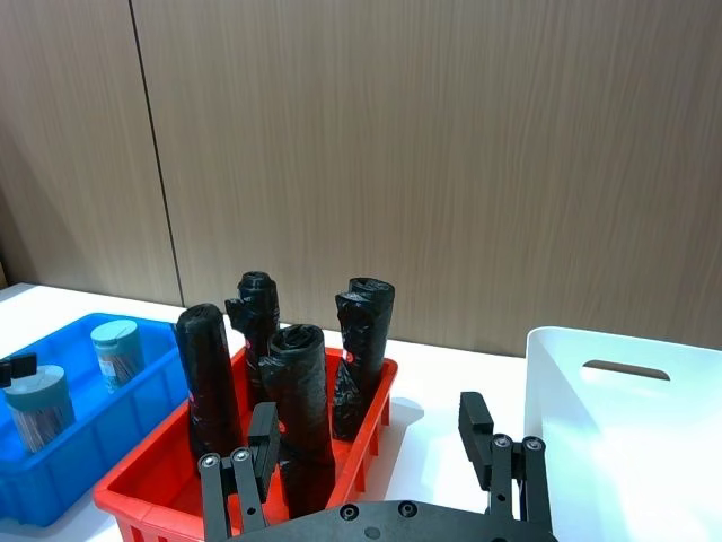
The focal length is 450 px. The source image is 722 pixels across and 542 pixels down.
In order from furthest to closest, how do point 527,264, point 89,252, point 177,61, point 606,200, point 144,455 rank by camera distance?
point 89,252 → point 177,61 → point 527,264 → point 606,200 → point 144,455

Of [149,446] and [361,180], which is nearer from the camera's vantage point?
[149,446]

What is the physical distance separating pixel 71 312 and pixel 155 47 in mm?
454

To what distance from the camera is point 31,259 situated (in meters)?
0.836

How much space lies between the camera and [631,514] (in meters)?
0.375

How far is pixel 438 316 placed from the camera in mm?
624

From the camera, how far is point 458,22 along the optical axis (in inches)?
19.19

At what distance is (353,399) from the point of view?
44.4 centimetres

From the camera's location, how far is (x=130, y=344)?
0.509 m

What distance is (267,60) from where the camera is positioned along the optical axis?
0.571 m

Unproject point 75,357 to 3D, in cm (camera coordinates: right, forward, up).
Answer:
(-35.6, 55.2, -10.8)

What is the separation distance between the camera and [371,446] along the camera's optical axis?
1.396 ft

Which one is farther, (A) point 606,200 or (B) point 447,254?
(B) point 447,254

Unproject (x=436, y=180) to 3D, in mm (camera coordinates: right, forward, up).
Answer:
(96, 557, 115)

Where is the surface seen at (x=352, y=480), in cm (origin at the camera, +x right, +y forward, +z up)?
(-0.5, 33.1, -15.6)

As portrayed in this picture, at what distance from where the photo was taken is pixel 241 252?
27.02 inches

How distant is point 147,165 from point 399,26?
429 millimetres

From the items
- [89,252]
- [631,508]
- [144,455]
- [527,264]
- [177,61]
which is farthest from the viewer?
[89,252]

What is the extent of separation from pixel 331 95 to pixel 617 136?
1.100 ft

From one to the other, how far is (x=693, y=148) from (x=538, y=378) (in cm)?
29.0

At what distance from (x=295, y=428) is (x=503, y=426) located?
25.5cm

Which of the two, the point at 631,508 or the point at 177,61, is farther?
the point at 177,61

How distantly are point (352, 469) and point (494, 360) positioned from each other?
32.7 centimetres
